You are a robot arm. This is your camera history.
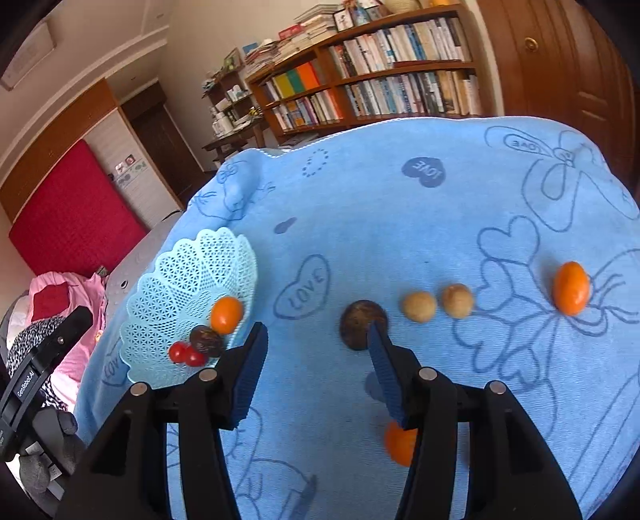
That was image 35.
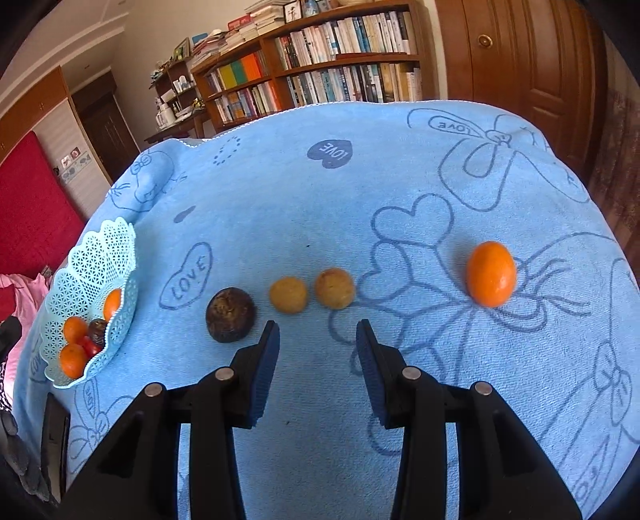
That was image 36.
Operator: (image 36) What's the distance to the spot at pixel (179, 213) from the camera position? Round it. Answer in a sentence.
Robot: I'd estimate 30 centimetres.
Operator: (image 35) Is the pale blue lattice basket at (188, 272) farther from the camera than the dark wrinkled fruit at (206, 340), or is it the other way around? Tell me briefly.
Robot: The pale blue lattice basket.
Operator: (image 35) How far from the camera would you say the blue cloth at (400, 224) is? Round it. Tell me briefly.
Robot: Looks like 26 centimetres.
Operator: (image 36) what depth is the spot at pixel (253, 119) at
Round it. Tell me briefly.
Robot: 142 centimetres or so.
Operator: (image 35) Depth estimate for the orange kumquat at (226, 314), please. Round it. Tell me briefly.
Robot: Depth: 24 centimetres.
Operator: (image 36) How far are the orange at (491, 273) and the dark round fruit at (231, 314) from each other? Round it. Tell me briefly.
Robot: 17 centimetres
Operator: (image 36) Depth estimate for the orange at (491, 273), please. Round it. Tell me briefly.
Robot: Around 12 centimetres.
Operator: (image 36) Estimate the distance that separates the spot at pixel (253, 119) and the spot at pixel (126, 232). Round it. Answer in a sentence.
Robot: It's about 153 centimetres.
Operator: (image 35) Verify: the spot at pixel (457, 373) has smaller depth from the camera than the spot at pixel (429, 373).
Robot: No
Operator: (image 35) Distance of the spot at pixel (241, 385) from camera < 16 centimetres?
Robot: Yes
